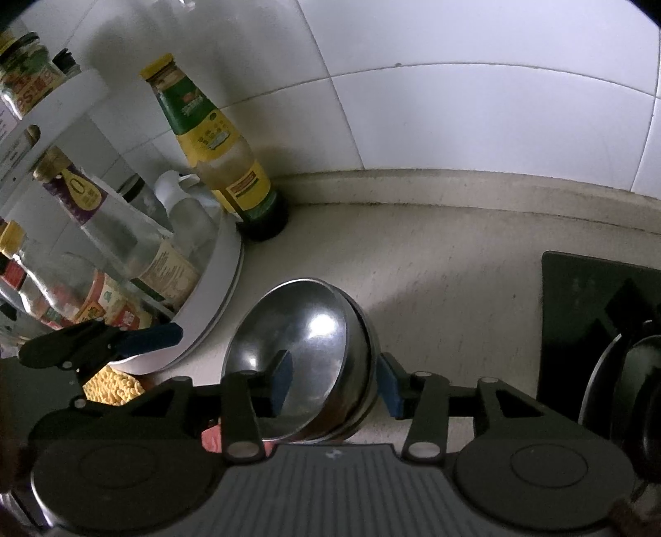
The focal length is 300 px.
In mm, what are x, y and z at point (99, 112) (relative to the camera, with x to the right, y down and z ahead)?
(-393, -295, 345)

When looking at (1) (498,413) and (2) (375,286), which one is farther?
(2) (375,286)

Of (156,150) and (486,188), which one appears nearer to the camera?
(486,188)

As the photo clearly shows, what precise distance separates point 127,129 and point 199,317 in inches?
13.82

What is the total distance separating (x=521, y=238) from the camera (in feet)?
0.89

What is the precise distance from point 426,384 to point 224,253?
12.05 inches

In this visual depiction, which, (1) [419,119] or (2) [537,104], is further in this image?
(1) [419,119]

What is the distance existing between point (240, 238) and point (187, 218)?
7.8cm

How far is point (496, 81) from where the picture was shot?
0.631 feet

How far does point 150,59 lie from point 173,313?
0.32m

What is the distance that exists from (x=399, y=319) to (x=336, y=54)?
0.25 m

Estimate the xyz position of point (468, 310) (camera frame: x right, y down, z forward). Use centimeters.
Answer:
(12.1, 2.1, 25.7)

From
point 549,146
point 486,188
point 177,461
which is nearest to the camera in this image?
point 177,461

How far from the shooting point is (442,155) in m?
0.29

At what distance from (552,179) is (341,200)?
0.833 feet

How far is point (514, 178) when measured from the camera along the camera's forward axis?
26.4 centimetres

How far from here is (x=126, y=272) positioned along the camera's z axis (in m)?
0.26

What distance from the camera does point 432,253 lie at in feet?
0.99

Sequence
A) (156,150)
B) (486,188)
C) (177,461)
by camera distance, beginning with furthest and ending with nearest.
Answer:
(156,150)
(486,188)
(177,461)

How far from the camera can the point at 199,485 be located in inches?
1.68

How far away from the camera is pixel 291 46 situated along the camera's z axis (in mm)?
223

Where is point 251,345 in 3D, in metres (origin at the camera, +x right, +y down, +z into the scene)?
(-0.054, 0.039, 0.202)

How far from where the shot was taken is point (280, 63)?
24.3cm
